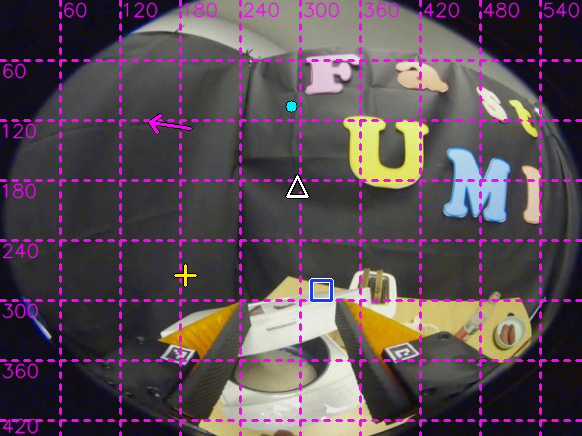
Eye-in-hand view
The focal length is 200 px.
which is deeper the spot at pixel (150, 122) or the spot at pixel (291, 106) the spot at pixel (291, 106)
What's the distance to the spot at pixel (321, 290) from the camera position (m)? 0.776 m
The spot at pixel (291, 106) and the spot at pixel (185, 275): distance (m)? 1.030 m
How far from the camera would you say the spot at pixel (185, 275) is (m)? 0.763 m
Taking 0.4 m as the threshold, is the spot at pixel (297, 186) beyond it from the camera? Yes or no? yes
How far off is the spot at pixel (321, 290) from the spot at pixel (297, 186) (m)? 0.528 m
